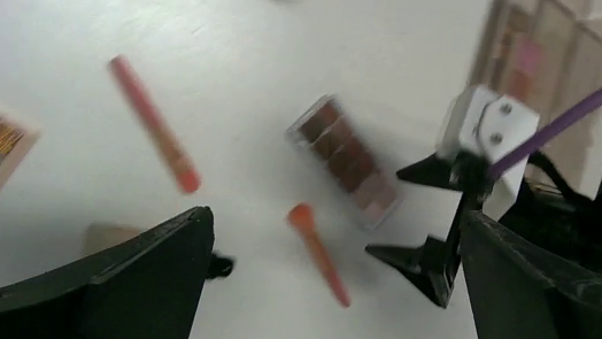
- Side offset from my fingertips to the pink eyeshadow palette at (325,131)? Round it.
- left by 2 centimeters
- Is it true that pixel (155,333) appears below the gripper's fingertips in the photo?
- yes
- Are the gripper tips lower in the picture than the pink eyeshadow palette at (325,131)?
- yes
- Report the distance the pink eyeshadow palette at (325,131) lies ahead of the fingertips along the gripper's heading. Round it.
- 19 centimeters
